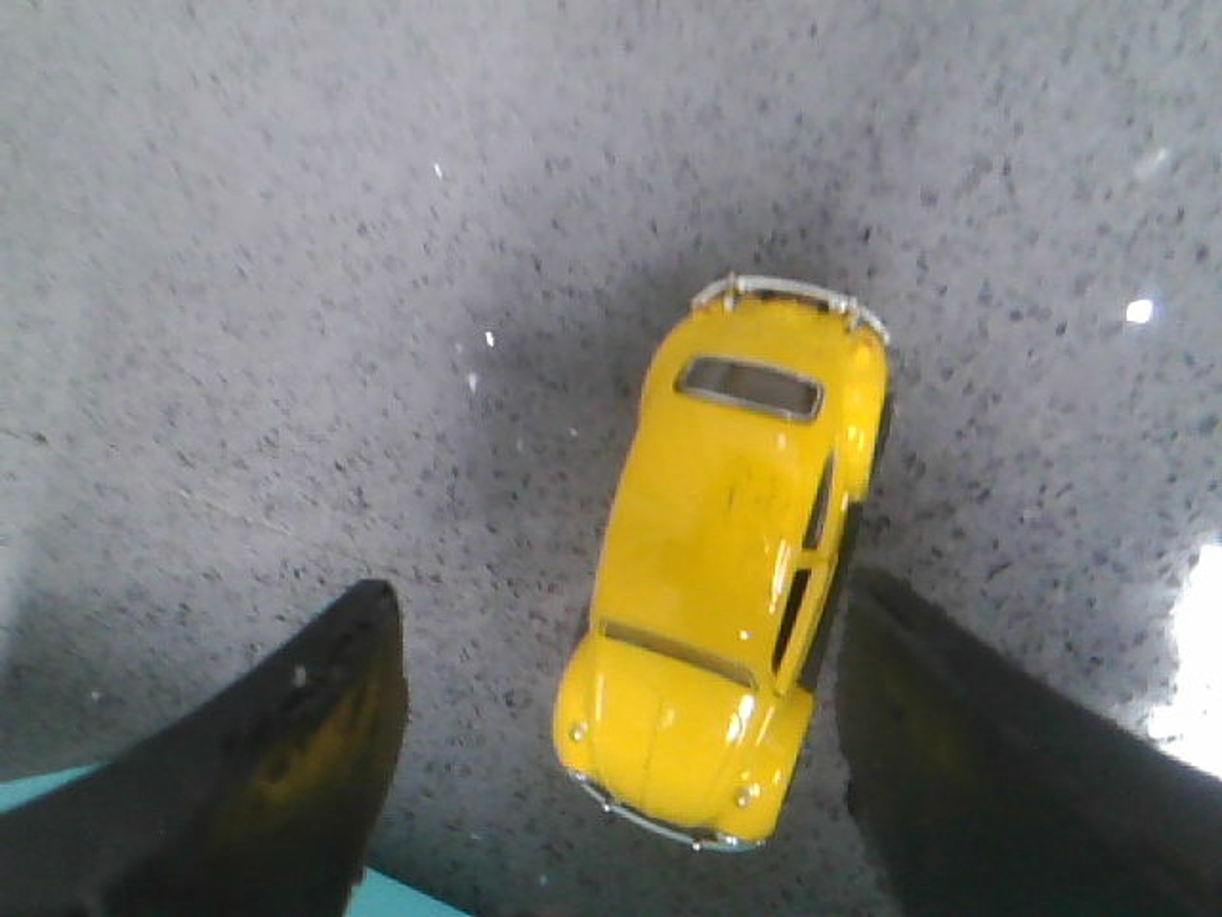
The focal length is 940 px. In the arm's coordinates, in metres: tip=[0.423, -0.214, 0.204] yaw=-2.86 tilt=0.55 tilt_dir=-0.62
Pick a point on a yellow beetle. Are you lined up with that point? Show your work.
Yellow beetle: pixel (684, 702)
Spot straight below the gripper: (705, 632)
Gap right in the picture ~ -0.006 m
Gap up in the picture ~ -0.013 m
Picture right, in the arm's axes = (cos(yaw), sin(yaw)) = (cos(-2.86), sin(-2.86)) = (-0.961, -0.278)
Picture up, in the arm's axes = (-sin(yaw), cos(yaw)) = (0.278, -0.961)
Move = gap right * picture right + gap up * picture up = -0.006 * (-0.961, -0.278) + (-0.013) * (0.278, -0.961) = (0.002, 0.014) m
Goal = tip + move = (0.423, -0.214) + (0.002, 0.014) = (0.425, -0.200) m
Distance to move = sqrt(0.002**2 + 0.014**2) = 0.014 m
Lined up (within 0.02 m)? 0.014 < 0.02, so yes
